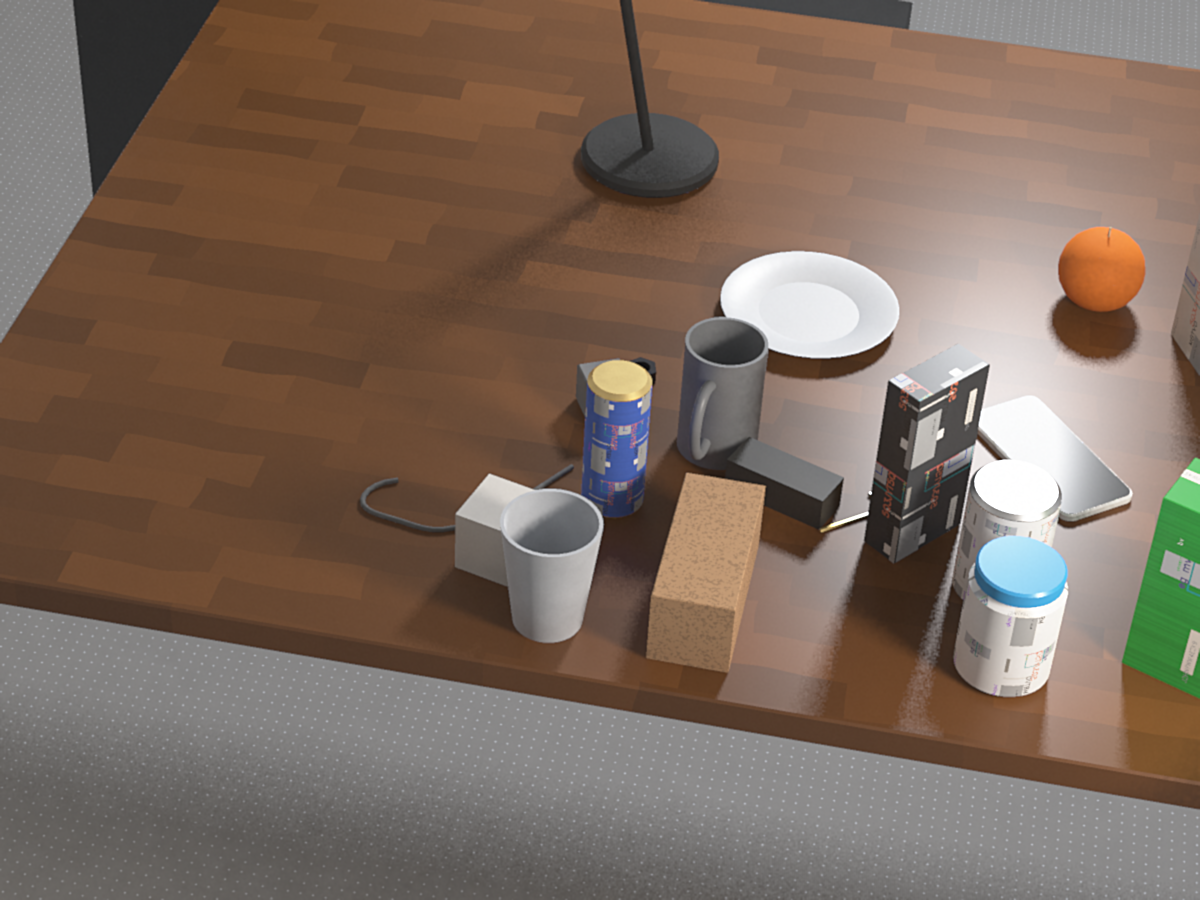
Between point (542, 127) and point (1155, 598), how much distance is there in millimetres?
917

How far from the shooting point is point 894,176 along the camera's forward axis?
251.5 cm

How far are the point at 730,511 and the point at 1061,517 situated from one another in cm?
31.1

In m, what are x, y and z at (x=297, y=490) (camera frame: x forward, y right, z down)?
(2.098, -0.257, 0.034)

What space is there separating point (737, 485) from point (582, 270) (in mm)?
416

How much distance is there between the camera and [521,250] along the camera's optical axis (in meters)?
2.38

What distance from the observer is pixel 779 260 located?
2.37 metres

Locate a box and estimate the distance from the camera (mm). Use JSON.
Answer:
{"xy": [925, 452], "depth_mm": 1997}

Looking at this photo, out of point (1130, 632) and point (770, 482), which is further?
point (770, 482)

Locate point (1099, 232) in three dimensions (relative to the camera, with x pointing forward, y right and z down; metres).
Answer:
(2.321, 0.469, -0.204)

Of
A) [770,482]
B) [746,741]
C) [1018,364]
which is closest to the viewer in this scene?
[770,482]

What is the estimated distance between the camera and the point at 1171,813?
121.32 inches

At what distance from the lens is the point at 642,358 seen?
2.24 m

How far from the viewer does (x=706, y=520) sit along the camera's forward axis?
1987 mm

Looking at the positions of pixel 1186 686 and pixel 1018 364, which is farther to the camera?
pixel 1018 364

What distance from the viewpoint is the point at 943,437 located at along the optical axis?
2004mm

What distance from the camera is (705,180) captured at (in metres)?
2.48

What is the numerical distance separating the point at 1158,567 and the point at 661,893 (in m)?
1.18
